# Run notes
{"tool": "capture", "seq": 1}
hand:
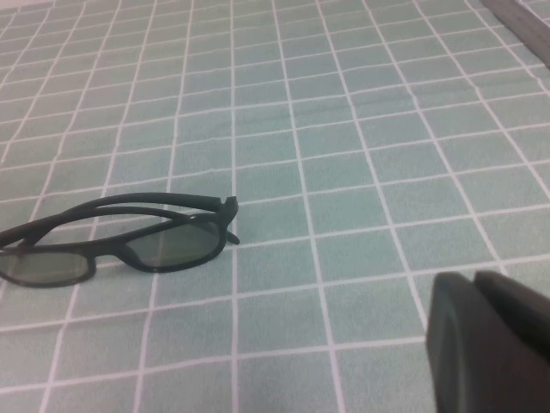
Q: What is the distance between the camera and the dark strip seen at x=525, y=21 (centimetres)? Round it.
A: 49 centimetres
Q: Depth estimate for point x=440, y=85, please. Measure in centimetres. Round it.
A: 43 centimetres
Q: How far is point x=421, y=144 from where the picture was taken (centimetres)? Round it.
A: 37 centimetres
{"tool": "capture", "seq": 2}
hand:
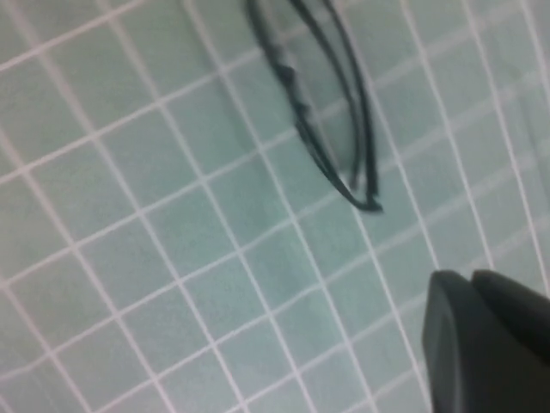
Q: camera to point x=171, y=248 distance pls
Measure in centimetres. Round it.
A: 30 centimetres
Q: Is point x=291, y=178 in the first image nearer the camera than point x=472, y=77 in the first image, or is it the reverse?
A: point x=291, y=178 in the first image
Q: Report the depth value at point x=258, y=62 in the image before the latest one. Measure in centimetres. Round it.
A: 51 centimetres
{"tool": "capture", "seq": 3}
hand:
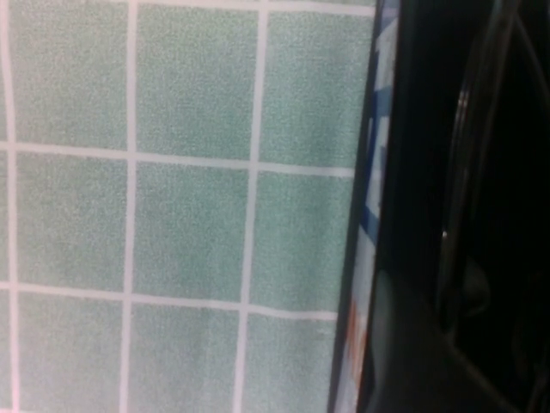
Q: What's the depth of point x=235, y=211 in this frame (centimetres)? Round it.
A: 17 centimetres
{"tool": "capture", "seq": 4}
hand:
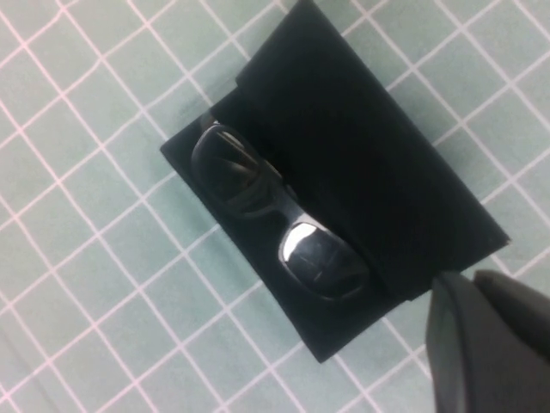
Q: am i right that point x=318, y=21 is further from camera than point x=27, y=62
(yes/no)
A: no
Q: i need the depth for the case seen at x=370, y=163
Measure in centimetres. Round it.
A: 29 centimetres
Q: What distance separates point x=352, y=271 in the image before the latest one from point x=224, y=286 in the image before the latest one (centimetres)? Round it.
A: 4 centimetres
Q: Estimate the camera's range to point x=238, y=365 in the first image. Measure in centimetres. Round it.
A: 26 centimetres
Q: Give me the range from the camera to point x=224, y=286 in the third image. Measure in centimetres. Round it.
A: 17 centimetres
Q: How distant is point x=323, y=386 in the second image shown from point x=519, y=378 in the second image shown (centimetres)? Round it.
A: 30 centimetres
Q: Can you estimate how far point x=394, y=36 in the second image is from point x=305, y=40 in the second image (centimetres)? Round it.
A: 6 centimetres
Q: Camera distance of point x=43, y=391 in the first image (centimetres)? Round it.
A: 26 centimetres
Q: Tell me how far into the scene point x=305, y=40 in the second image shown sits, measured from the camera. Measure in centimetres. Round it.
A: 30 centimetres
